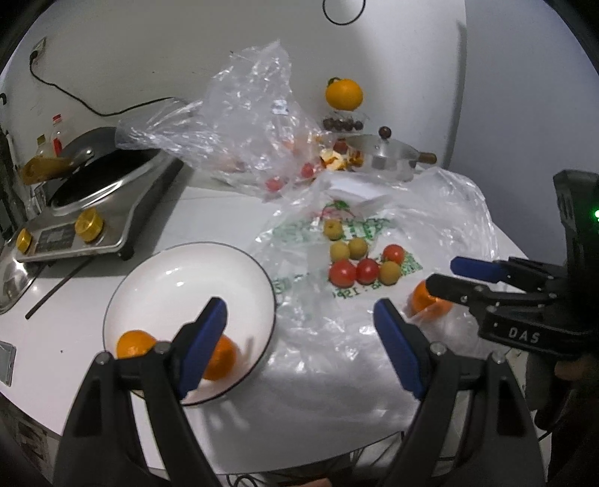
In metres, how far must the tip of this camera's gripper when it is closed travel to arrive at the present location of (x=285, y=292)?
0.10

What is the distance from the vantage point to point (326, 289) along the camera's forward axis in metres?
0.24

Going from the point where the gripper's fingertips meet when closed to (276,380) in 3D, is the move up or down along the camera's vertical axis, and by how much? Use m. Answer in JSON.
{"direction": "down", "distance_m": 0.077}

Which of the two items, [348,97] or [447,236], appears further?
[348,97]

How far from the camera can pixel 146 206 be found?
30.7 centimetres

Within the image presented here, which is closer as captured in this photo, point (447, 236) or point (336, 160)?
point (447, 236)

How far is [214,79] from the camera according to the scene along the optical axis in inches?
9.51

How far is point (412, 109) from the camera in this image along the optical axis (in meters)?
0.65

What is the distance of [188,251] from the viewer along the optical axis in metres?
0.24

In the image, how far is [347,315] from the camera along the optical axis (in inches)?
8.33

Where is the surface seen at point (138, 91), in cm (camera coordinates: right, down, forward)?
(-44.7, -42.1, 42.1)

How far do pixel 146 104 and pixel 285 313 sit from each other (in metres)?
0.66

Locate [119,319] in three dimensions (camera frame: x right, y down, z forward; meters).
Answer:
(-0.178, 0.078, 0.168)

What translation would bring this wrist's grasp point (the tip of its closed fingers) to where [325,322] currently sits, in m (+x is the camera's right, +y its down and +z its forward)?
(0.027, 0.041, 0.075)

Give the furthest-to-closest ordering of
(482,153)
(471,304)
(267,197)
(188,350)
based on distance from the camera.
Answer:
(482,153), (267,197), (471,304), (188,350)

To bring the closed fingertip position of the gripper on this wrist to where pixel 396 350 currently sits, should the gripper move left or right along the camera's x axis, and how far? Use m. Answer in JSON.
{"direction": "right", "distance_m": 0.041}

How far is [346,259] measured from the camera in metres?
0.24

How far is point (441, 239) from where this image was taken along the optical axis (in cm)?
27.6

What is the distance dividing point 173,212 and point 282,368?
0.32 m

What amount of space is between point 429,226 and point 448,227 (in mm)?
28

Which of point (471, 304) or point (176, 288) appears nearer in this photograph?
point (471, 304)

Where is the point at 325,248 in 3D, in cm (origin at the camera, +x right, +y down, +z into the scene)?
(3.5, 0.9, 28.5)

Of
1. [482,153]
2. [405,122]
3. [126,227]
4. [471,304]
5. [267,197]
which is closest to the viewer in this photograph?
[471,304]

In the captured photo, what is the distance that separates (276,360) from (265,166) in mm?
296

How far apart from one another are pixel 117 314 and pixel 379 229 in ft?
1.13

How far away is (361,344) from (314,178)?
31.2 centimetres

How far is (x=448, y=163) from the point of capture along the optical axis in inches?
32.15
